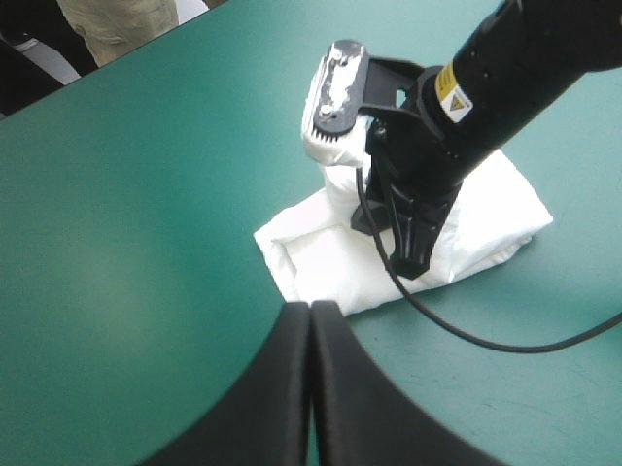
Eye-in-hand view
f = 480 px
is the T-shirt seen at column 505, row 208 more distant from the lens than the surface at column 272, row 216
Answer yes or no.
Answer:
no
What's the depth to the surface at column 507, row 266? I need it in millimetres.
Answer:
433 millimetres
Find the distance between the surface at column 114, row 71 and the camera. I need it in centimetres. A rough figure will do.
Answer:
62 centimetres
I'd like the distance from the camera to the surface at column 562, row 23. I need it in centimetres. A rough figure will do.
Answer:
20 centimetres
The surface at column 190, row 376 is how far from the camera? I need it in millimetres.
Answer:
449 millimetres
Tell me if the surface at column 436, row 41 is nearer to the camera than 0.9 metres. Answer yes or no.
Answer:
yes
